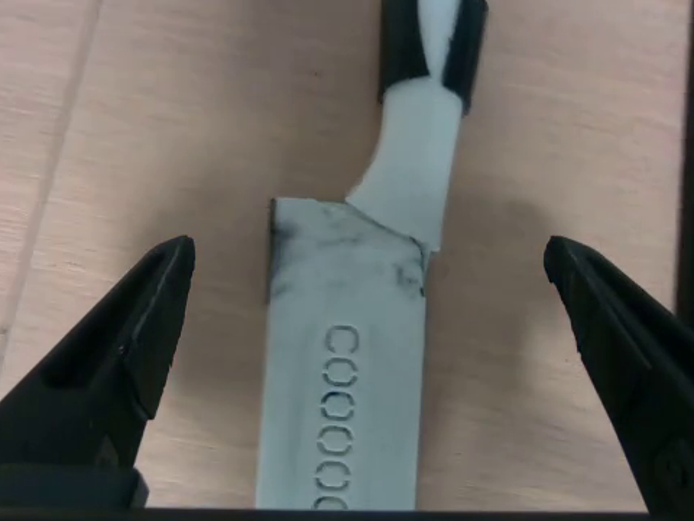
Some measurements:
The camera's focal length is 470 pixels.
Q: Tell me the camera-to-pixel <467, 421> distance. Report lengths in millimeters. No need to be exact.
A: 162 mm.
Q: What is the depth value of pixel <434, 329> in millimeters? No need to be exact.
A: 163 mm.
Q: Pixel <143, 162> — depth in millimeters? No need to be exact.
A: 157 mm.
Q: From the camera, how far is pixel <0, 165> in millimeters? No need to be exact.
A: 152 mm.
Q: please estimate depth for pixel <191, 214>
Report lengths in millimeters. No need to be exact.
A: 158 mm.
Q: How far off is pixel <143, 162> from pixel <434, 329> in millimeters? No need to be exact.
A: 113 mm.
